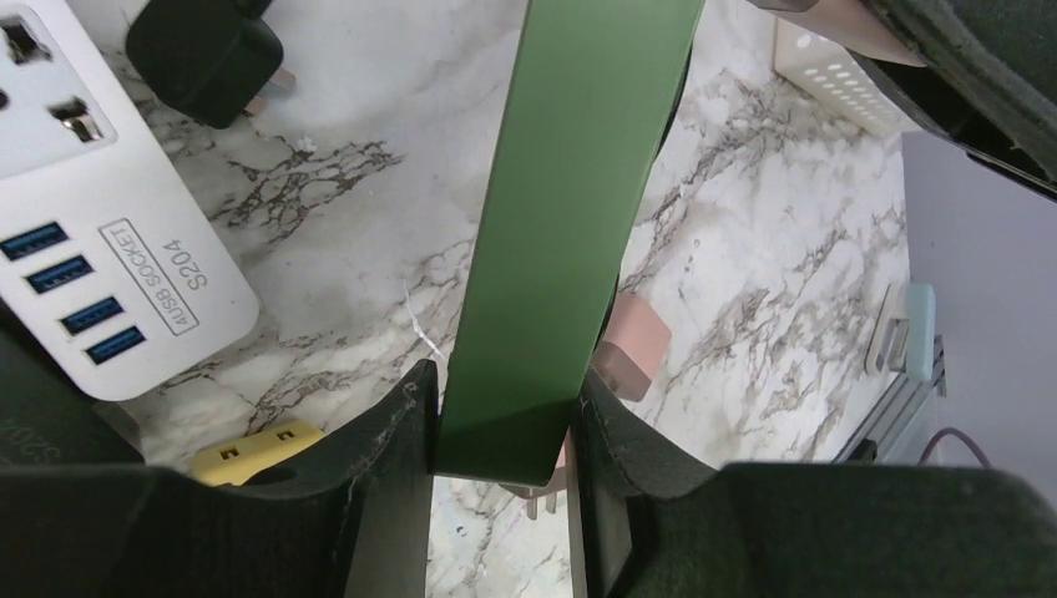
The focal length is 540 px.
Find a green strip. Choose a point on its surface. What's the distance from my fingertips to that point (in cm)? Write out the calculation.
Where the fingertips would meet: at (507, 374), depth ≈ 14.9 cm
Green strip: at (603, 50), depth ≈ 9.5 cm
Ahead = object depth - fingertip depth = 9.5 - 14.9 = -5.4 cm
Right of the fingertips ≈ 2.0 cm
Down from the fingertips ≈ -6.4 cm
Total distance = sqrt(ahead^2 + right^2 + down^2) = sqrt((-5.4)^2 + 2.0^2 + (-6.4)^2) = 8.6 cm
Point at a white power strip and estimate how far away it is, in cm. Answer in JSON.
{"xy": [126, 292], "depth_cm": 14.4}
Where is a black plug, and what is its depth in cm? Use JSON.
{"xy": [203, 49], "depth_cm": 15.3}
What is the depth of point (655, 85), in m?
0.097
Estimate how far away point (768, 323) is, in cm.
41.7
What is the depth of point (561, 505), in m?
0.294
